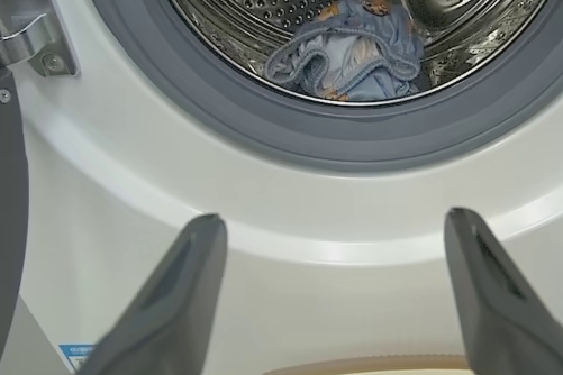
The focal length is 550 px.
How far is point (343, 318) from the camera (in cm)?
44.0
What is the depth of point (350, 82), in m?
0.453
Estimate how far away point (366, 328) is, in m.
0.449
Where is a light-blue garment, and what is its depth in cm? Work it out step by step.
Pixel: (350, 60)
Edges: (291, 39), (420, 57)
Size in pixels = sqrt((420 - 291)**2 + (57 - 39)**2) = 130 px
True size ~ 11.2 cm
Depth = focal length * true size / size in pixels = 550 * 11.2 / 130 = 47.4 cm
